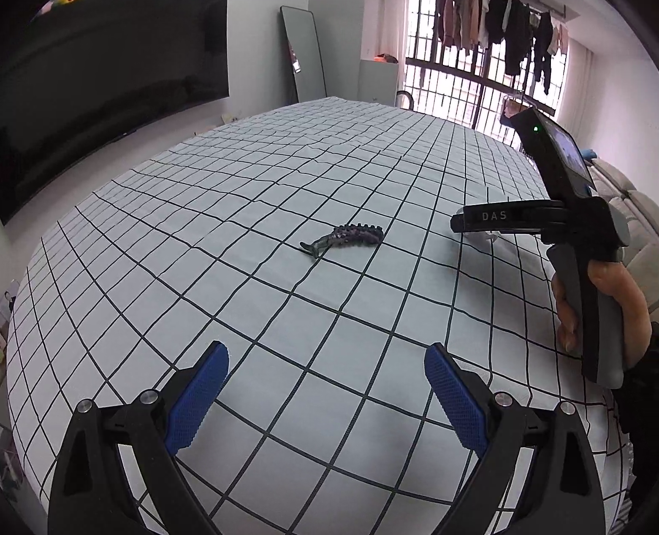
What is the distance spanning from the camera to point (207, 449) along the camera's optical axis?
106 millimetres

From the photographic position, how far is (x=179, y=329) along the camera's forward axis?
161 millimetres

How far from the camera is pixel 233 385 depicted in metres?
0.138

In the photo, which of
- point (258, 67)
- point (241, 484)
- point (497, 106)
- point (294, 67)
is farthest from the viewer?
point (497, 106)

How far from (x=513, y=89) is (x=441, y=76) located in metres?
1.094

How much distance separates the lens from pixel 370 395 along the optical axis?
139 mm

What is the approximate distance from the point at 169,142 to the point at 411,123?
124.7 centimetres

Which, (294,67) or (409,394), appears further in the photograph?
(294,67)

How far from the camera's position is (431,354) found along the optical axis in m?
0.106

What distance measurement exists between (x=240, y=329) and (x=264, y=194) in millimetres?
185

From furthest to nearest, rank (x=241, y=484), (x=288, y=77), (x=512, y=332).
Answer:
1. (x=288, y=77)
2. (x=512, y=332)
3. (x=241, y=484)

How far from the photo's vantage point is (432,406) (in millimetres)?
133

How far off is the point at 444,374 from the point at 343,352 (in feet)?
0.261

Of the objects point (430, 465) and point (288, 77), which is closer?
point (430, 465)

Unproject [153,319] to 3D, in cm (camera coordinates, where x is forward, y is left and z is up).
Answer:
(16.4, 13.6, -4.0)

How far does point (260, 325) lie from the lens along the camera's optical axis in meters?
0.170

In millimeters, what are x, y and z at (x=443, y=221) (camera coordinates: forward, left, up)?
(275, -131, 53)

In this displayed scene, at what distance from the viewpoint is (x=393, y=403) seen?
135 mm

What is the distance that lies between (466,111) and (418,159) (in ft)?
12.124

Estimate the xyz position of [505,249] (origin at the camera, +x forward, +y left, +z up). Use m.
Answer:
(0.248, -0.202, 0.021)

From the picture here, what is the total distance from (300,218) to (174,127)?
54.39 inches

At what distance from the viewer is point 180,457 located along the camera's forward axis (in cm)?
9.9
